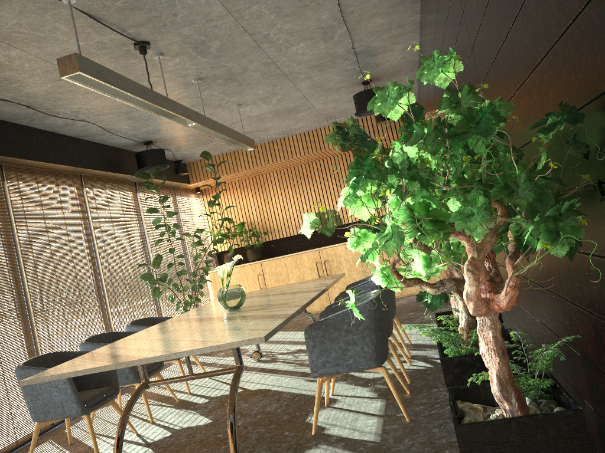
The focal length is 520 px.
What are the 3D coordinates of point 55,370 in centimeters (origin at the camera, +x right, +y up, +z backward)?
(-178, -104, -378)

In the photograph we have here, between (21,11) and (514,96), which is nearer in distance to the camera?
(514,96)

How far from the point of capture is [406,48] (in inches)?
251

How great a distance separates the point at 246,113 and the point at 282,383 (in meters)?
4.01

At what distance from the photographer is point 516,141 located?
7.82 ft

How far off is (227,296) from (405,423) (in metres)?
2.20

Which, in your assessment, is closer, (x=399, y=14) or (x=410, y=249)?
(x=410, y=249)

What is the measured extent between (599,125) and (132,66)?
4678mm

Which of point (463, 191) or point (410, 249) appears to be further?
point (410, 249)

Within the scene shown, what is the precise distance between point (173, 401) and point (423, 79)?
17.4 ft

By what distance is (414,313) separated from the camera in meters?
8.14

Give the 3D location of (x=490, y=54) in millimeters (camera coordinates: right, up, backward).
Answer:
(899, 823, -2504)

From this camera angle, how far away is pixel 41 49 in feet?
14.3

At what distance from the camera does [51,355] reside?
16.4ft

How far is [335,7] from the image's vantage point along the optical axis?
4.80 meters

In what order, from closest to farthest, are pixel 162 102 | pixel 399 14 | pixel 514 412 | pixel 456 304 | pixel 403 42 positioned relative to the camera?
1. pixel 514 412
2. pixel 456 304
3. pixel 162 102
4. pixel 399 14
5. pixel 403 42

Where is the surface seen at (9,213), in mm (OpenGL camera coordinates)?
(-3324, 151, -5949)

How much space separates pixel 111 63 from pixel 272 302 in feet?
9.07

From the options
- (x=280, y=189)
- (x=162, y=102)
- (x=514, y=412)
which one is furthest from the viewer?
(x=280, y=189)

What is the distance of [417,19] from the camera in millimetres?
5531

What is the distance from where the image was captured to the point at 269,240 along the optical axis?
37.8 feet

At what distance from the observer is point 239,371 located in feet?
13.1

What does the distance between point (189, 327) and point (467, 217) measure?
3.72m
